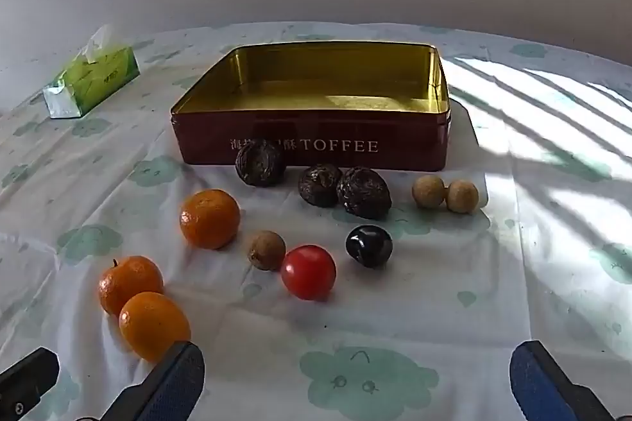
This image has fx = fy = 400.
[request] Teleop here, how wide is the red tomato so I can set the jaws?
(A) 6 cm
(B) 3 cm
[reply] (B)
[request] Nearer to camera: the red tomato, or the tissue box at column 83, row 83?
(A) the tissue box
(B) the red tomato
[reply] (B)
